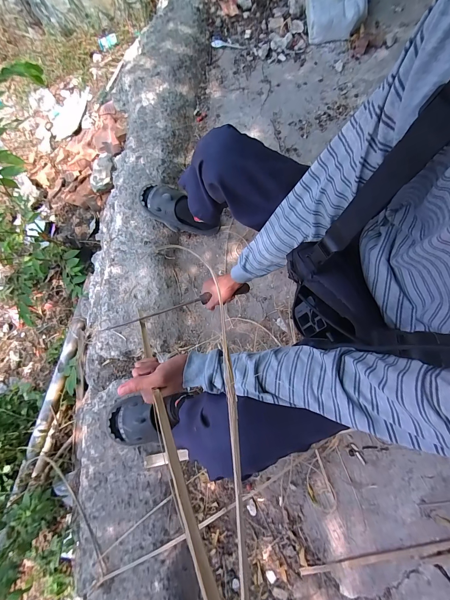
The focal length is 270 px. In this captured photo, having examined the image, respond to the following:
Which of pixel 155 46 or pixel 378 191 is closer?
pixel 378 191

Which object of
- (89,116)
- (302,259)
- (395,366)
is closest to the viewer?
(395,366)

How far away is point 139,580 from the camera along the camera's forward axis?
2.633ft

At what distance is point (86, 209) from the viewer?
1.489m

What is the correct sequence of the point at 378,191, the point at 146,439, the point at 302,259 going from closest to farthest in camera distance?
1. the point at 378,191
2. the point at 302,259
3. the point at 146,439

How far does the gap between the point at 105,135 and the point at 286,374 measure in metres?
1.755

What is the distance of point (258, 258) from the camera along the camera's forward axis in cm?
59.2

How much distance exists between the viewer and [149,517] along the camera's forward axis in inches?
32.84

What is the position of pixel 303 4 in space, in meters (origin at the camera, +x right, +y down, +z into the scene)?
(0.341, -1.290, 1.068)

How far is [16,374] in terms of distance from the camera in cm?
160.8

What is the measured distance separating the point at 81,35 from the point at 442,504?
9.566 ft

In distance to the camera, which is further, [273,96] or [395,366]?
[273,96]

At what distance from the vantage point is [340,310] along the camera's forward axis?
1.396 feet

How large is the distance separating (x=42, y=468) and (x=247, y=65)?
1.881 metres

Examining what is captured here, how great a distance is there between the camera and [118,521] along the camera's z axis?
82.5cm

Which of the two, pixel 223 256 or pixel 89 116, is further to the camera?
pixel 89 116

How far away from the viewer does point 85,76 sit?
5.603 ft

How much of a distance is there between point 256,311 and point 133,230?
0.528 meters

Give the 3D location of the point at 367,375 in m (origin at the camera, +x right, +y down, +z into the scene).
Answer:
(0.187, 0.096, 0.358)

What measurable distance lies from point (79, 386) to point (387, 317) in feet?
3.558

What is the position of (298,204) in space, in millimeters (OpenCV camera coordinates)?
(131, -174, 465)

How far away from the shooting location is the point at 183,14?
1089 mm

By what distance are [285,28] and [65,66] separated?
4.991 ft
